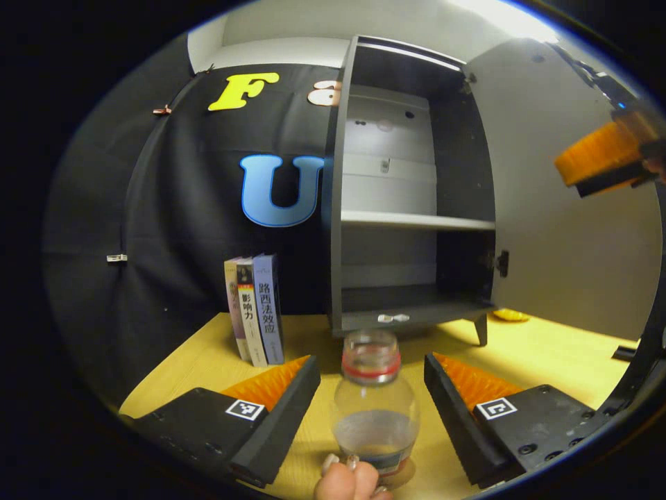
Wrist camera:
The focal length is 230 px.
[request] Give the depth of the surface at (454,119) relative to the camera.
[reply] Approx. 499 mm.
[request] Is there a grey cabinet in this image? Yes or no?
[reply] Yes.
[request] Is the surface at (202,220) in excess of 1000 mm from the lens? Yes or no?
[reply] No.
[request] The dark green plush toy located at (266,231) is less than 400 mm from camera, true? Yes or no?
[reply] I don't see the dark green plush toy anywhere in the frame.
